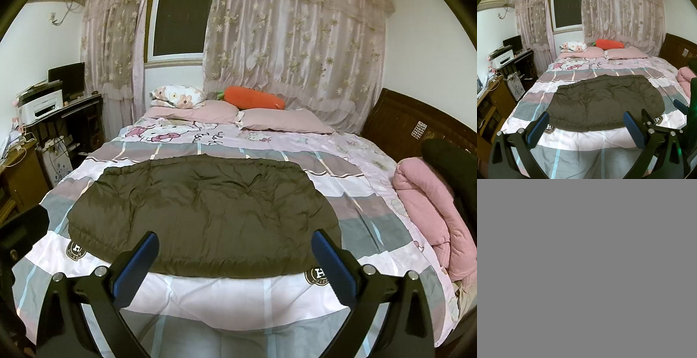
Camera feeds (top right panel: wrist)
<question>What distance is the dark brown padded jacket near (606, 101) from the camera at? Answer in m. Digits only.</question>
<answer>0.37</answer>
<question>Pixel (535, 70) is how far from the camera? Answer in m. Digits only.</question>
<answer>1.74</answer>
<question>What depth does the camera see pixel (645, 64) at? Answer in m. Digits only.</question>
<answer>0.96</answer>
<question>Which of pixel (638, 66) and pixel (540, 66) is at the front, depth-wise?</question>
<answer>pixel (638, 66)</answer>
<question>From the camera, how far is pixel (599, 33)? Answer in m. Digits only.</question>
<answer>1.28</answer>
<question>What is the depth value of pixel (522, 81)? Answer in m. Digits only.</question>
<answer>1.59</answer>
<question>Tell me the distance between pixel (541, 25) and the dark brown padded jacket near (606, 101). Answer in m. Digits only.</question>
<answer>1.65</answer>
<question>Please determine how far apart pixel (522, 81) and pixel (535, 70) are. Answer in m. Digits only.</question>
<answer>0.41</answer>
